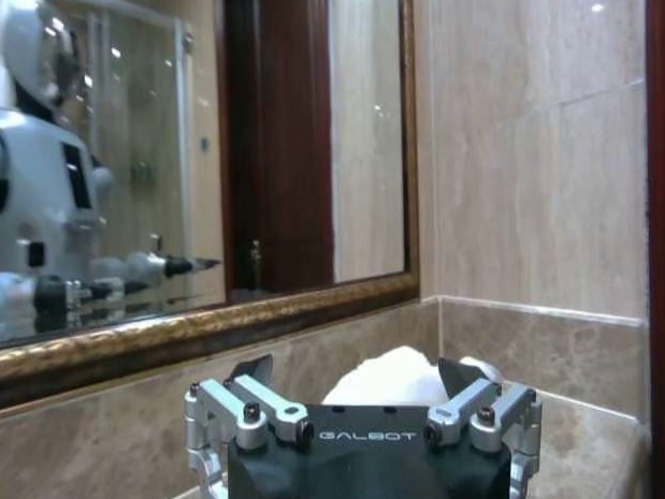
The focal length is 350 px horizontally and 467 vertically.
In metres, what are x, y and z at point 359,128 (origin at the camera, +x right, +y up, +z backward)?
(0.075, 0.262, -1.008)

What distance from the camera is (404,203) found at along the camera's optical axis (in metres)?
0.742

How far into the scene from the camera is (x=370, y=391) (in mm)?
441

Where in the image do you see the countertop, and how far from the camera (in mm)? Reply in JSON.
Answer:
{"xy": [570, 419], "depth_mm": 570}

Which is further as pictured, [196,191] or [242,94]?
[196,191]

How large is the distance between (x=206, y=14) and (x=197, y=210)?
2.335ft

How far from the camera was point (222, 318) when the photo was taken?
45.8 centimetres

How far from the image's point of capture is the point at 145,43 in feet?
3.963

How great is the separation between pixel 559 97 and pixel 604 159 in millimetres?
118

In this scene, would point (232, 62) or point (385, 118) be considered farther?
point (232, 62)

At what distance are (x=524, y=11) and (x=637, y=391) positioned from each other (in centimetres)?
55.2

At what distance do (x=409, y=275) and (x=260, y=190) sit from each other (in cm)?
94.0

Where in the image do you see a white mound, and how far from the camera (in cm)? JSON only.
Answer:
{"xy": [393, 377], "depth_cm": 44.2}

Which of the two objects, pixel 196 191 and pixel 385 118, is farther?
pixel 196 191

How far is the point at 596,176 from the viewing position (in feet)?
1.968

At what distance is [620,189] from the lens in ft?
1.891

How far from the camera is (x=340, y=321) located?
2.003 feet

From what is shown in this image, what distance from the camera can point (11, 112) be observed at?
0.842 m

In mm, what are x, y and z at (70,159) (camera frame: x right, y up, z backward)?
(-698, 180, -937)
